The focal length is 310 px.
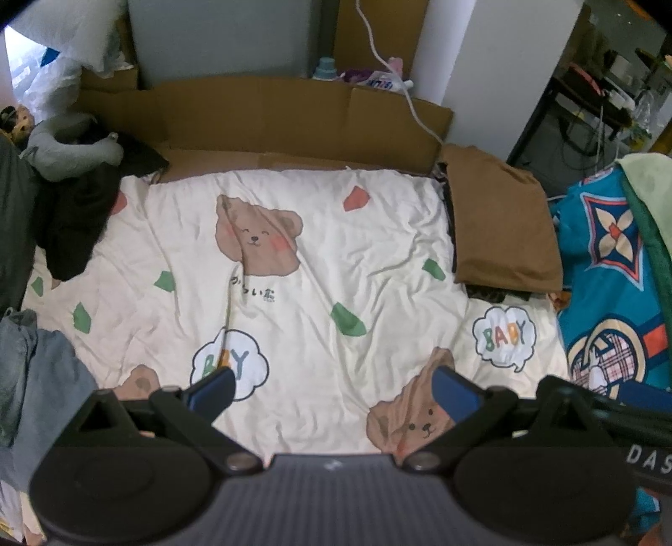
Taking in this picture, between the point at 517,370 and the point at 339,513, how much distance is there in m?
0.61

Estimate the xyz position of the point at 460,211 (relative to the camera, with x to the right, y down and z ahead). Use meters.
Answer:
(0.244, -0.163, 0.552)

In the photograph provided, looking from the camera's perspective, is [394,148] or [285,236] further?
[394,148]

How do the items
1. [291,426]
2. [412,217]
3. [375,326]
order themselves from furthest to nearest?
[412,217]
[375,326]
[291,426]

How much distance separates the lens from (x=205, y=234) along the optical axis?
582 millimetres

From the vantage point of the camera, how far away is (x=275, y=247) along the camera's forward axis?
587 mm

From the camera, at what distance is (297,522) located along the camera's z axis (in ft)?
0.14

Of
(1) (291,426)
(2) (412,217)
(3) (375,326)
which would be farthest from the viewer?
(2) (412,217)

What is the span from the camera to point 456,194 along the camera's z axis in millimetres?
561

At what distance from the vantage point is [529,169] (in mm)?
809

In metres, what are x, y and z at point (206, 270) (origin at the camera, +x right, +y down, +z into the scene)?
(-0.240, -0.046, 0.544)

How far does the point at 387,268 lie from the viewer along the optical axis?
0.59 metres

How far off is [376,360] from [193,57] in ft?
2.60

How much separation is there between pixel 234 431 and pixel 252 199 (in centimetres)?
46.8

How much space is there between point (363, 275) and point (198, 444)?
525 mm

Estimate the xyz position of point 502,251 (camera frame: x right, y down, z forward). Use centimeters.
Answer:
(32.8, -8.5, 53.5)

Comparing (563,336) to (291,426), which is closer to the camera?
(291,426)

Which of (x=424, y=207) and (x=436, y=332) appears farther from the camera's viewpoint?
(x=424, y=207)

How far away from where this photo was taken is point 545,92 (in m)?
0.60

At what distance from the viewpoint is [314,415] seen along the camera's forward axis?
0.45m

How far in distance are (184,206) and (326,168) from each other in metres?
0.36

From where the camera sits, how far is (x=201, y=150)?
0.74 m

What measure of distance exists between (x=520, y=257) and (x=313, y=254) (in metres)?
0.41
